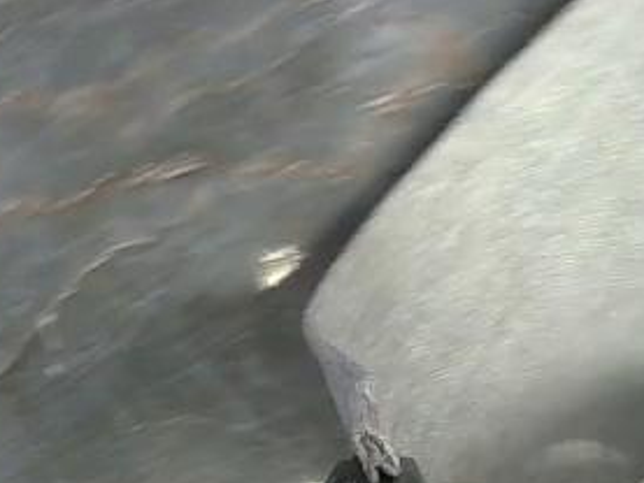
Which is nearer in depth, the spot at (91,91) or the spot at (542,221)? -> The spot at (91,91) is in front.
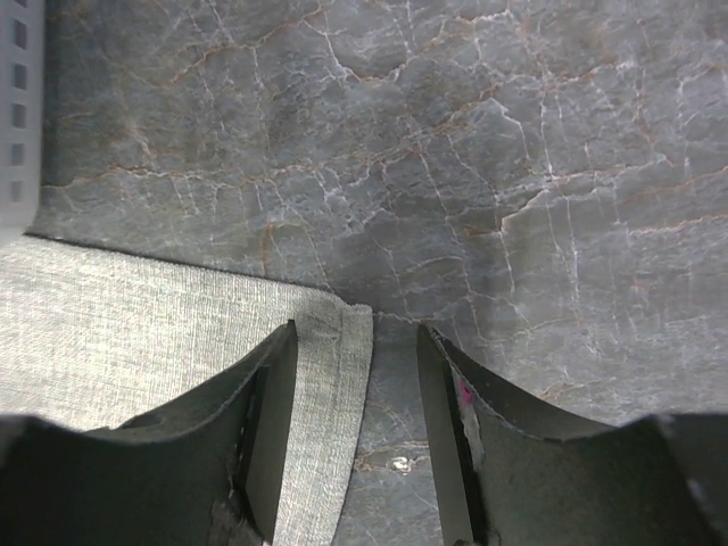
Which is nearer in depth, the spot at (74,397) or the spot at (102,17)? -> The spot at (102,17) is in front.
